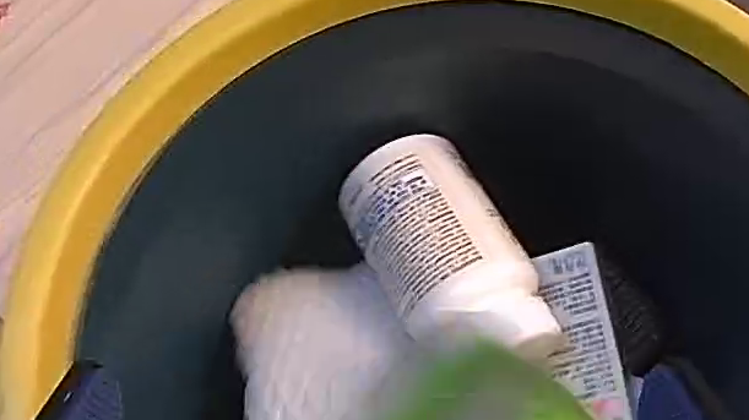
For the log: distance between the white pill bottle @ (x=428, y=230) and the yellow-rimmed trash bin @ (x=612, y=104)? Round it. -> Roughly 7 cm.
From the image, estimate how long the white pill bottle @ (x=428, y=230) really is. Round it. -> Roughly 7 cm.
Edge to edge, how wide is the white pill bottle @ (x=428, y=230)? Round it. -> Roughly 4 cm.
